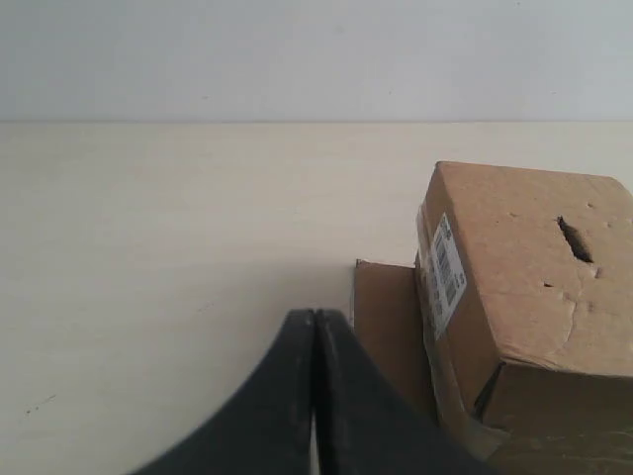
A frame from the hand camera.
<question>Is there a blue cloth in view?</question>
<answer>No</answer>
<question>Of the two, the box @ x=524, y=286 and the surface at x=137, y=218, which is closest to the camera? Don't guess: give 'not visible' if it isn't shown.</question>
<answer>The box @ x=524, y=286</answer>
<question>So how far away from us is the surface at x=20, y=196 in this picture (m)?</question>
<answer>Approx. 0.48 m</answer>
